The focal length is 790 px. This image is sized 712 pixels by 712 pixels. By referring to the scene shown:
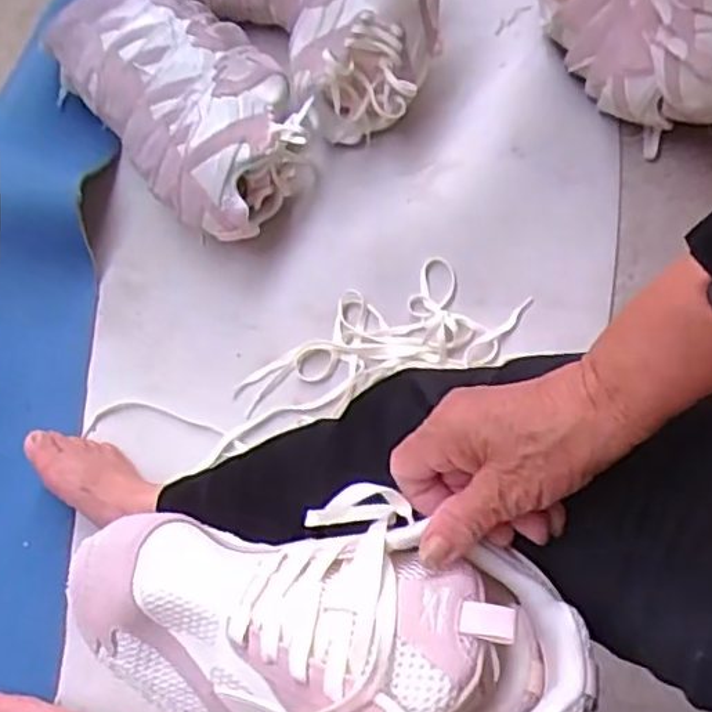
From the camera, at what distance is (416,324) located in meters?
0.823

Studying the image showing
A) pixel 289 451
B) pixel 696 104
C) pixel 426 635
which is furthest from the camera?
pixel 696 104

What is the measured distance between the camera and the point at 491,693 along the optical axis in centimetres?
38.0

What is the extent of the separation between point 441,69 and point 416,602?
31.02 inches

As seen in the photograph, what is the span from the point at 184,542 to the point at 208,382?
45.8 centimetres

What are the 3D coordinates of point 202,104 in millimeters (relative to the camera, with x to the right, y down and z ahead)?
(-167, -274, 851)

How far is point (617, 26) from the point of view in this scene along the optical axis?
2.798 feet

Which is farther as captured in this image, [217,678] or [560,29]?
[560,29]

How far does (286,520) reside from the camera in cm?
49.7

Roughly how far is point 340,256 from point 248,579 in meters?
0.551

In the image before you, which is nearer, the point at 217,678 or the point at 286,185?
the point at 217,678

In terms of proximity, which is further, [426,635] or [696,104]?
[696,104]

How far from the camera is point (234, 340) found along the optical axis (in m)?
0.854

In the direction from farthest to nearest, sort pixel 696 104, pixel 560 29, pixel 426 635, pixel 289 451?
1. pixel 560 29
2. pixel 696 104
3. pixel 289 451
4. pixel 426 635

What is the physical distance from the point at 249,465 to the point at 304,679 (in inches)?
11.54

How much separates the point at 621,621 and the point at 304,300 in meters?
0.556

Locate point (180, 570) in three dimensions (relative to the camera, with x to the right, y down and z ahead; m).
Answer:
(-0.084, 0.102, 0.377)

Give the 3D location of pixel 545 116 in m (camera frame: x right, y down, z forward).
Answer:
(0.213, -0.269, 0.883)

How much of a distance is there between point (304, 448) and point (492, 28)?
28.56 inches

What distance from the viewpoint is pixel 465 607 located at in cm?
34.9

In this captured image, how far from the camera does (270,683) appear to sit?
0.349m

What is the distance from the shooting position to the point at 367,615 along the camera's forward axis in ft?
1.136

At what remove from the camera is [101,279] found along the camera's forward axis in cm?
91.9
